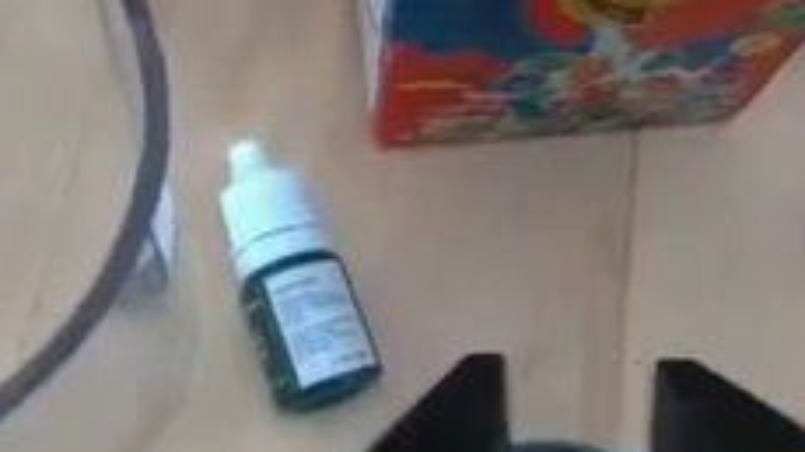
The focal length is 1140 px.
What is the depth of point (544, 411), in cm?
20.9
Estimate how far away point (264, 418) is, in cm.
20.2
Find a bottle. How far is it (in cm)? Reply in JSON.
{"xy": [299, 296], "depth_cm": 19.5}
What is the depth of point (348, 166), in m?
0.22
